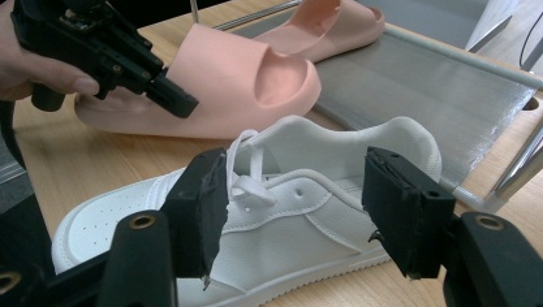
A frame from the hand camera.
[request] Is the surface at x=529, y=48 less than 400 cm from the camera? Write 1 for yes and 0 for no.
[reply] 1
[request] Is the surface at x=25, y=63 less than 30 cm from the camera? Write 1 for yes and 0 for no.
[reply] 1
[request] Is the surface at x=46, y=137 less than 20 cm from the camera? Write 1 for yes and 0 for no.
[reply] 0
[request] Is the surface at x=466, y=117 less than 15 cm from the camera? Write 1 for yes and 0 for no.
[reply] 0
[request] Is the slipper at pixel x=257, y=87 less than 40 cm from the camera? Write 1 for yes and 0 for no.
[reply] 1
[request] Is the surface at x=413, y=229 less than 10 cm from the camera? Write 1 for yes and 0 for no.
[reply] 1
